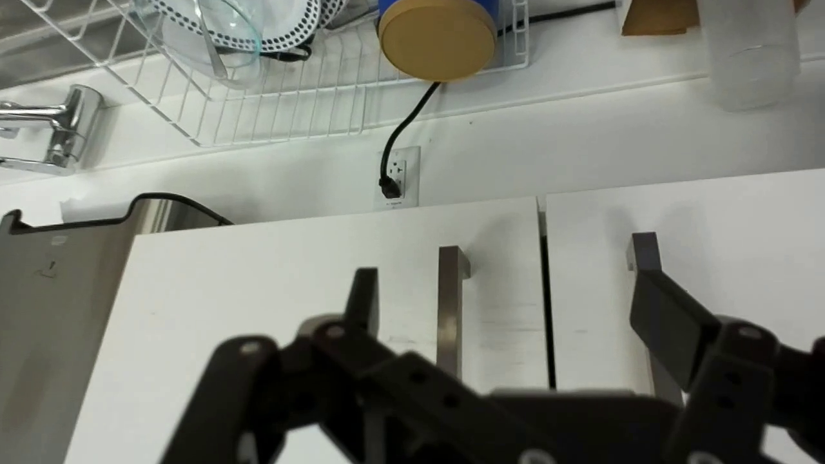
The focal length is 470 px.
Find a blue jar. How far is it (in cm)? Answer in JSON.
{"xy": [437, 39], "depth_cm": 60.6}
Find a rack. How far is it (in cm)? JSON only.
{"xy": [284, 91], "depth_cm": 87.2}
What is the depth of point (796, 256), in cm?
26.1
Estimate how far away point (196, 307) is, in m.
0.363
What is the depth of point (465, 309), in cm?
30.8
